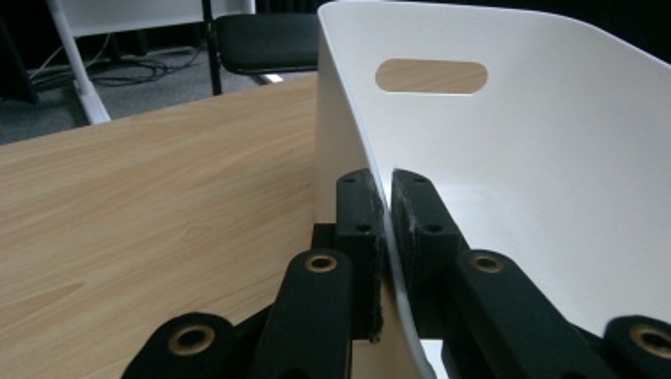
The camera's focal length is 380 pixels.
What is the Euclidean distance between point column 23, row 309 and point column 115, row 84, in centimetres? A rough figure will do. About 179 cm.
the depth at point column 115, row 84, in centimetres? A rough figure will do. 173 cm or so.
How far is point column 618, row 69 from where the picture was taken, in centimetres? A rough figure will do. It's 24 cm away.
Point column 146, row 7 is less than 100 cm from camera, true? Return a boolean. False
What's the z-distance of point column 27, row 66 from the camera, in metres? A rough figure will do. Approximately 1.66 m.
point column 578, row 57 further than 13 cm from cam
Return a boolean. True
